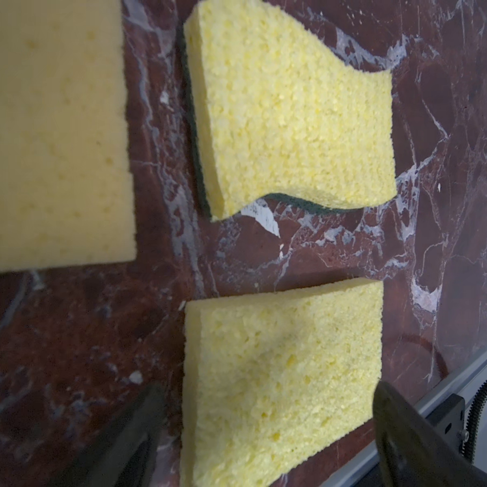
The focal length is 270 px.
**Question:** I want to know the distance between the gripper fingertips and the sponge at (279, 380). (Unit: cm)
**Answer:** I estimate 2.5 centimeters.

